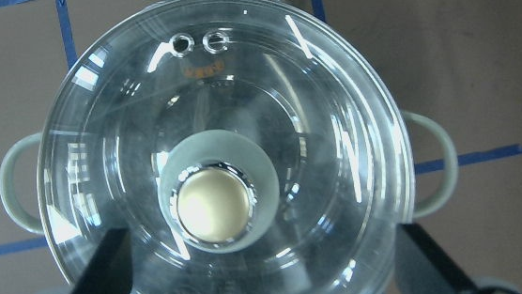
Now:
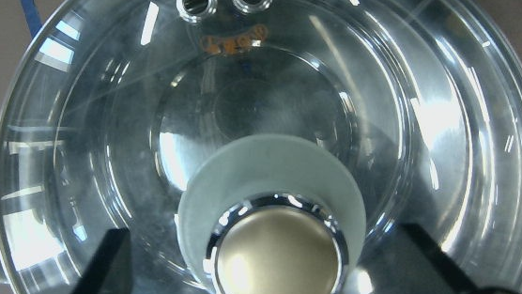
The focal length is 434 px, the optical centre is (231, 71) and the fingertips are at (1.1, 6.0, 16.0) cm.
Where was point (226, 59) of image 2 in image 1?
[211, 89]
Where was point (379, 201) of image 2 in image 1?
[320, 204]
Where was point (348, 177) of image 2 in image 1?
[270, 163]
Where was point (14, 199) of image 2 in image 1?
[52, 183]
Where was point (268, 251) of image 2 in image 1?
[209, 194]
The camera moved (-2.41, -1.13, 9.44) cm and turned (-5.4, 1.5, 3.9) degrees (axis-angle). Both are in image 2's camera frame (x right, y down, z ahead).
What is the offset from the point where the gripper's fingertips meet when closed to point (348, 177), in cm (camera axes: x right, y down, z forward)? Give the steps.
Same point in image 1: (270, 163)
Lens distortion: small
Corrected for the turn = (270, 163) rotated by (5.4, -1.5, -3.9) degrees = (263, 118)
Parallax in x = 263 - 348 = -85 px
Pixels from centre = 263 - 231 = 32 px
Depth = (focal length × move right - pixels from centre × move ahead) / parallax = (434 × (-2.41) - 32 × 9.44) / (-85) = (-1045.94 - 302.08) / (-85) = -1348.02 / (-85) = 15.9 cm
Right of the camera = (x - centre x) × depth / focal length = (348 - 231) × 15.9 / 434 = 4.3 cm
Down from the camera = (y - centre y) × depth / focal length = (177 - 71) × 15.9 / 434 = 3.9 cm
Offset = (right, down, depth) - fingertips = (4.3, 3.9, 15.9) - (1.1, 6.0, 16.0) = (3.2, -2.1, -0.1) cm
Between the fingers? no
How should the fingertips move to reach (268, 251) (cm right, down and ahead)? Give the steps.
Same point in image 1: (209, 194)
Lens distortion: small
Corrected for the turn = (209, 194) rotated by (5.4, -1.5, -3.9) degrees = (205, 153)
Parallax in y = 153 - 251 = -98 px
Pixels from centre = 153 - 71 = 82 px
Depth = (focal length × move down - pixels from centre × move ahead) / parallax = (434 × (-1.13) - 82 × 9.44) / (-98) = (-490.42 - 774.08) / (-98) = -1264.5 / (-98) = 12.9 cm
Right of the camera = (x - centre x) × depth / focal length = (268 - 231) × 12.9 / 434 = 1.1 cm
Down from the camera = (y - centre y) × depth / focal length = (251 - 71) × 12.9 / 434 = 5.4 cm
Offset = (right, down, depth) - fingertips = (1.1, 5.4, 12.9) - (1.1, 6.0, 16.0) = (0.0, -0.6, -3.1) cm
Between the fingers? maybe
